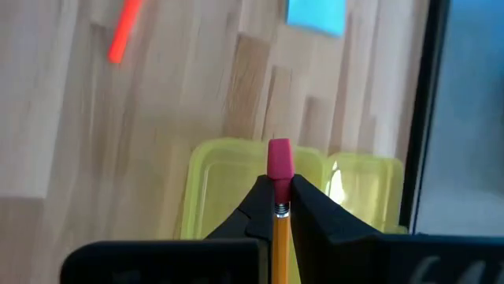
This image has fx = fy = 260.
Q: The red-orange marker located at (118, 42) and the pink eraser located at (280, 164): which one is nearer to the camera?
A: the pink eraser
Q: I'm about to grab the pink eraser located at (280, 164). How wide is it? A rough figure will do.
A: 1 centimeter
